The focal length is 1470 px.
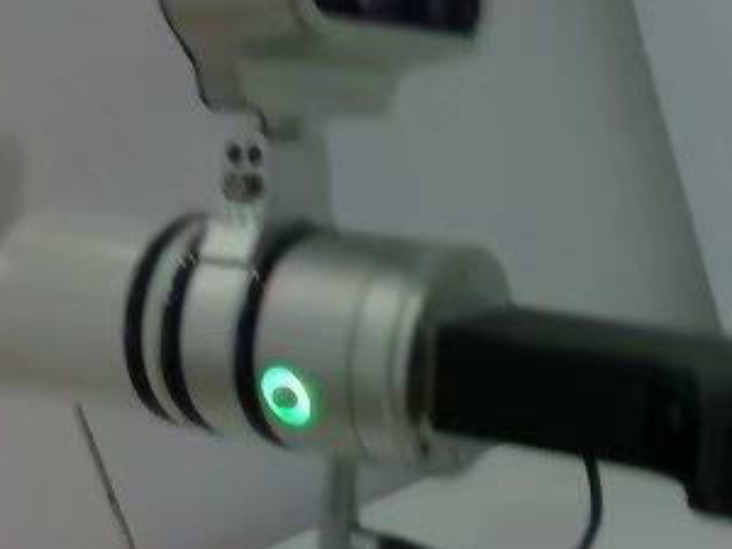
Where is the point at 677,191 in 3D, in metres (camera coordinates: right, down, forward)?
(0.188, -0.051, 0.887)

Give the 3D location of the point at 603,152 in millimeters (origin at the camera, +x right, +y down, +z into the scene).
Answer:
(140, -72, 868)

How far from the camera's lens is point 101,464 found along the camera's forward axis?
802mm

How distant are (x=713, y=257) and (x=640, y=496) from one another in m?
0.21

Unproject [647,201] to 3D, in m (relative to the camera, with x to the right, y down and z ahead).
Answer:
(0.169, -0.044, 0.881)

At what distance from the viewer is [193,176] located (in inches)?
31.25

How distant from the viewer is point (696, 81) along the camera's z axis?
0.83m

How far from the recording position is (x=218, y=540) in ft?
2.70

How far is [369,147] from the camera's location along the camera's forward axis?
0.82m

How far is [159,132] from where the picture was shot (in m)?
0.79

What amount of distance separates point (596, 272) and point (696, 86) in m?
0.12

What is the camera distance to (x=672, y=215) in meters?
0.89

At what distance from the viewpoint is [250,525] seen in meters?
0.83

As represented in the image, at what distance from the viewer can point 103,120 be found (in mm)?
776
